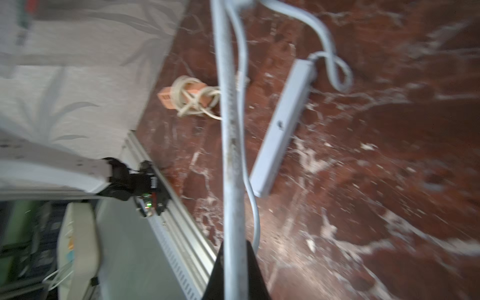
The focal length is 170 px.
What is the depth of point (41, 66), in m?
0.49
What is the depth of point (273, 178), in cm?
31.0
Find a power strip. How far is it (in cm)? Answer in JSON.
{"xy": [295, 92], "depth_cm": 27.8}
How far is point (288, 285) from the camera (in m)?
0.27
